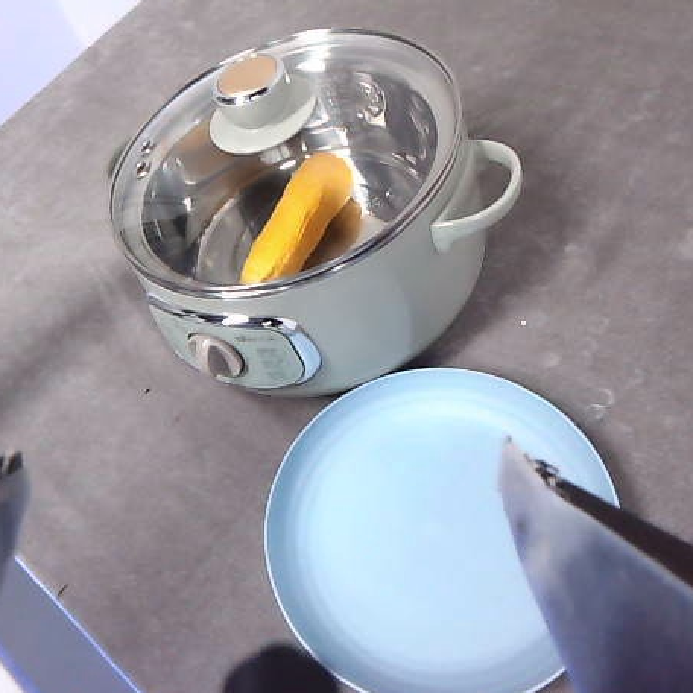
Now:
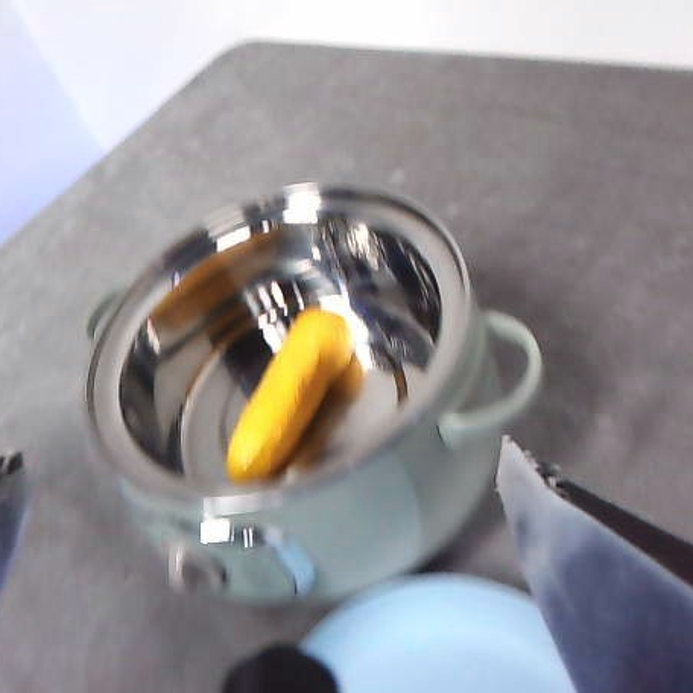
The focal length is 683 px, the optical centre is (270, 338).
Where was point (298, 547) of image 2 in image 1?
[307, 338]
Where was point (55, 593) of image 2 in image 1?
[83, 412]
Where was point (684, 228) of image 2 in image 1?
[651, 86]
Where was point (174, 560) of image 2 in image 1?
[200, 347]
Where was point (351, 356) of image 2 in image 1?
[350, 196]
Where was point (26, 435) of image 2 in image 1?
[44, 288]
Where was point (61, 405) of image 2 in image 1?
[75, 262]
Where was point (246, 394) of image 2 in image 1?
[255, 233]
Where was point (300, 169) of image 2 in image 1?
hidden
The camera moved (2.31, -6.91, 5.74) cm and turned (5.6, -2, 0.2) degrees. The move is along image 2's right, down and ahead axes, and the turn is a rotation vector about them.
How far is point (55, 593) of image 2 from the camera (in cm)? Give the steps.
In image 1: (83, 412)
Lens distortion: small
Corrected for the turn = (83, 412) rotated by (-5.6, 2, -0.2) degrees = (106, 480)
Shift in y = 480 − 593 = -113 px
Pixels from centre = 480 − 338 = 142 px
Depth = (focal length × move down − pixels from centre × move ahead) / shift = (683 × (-6.91) − 142 × 5.74) / (-113) = (-4719.53 − 815.08) / (-113) = -5534.61 / (-113) = 49.0 cm
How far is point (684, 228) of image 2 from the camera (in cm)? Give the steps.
In image 1: (651, 86)
Lens distortion: small
Corrected for the turn = (651, 86) rotated by (-5.6, 2, -0.2) degrees = (670, 154)
Shift in y = 154 − 228 = -74 px
Pixels from centre = 154 − 338 = -184 px
Depth = (focal length × move down − pixels from centre × move ahead) / shift = (683 × (-6.91) − (-184) × 5.74) / (-74) = (-4719.53 − (-1056.16)) / (-74) = -3663.37 / (-74) = 49.5 cm
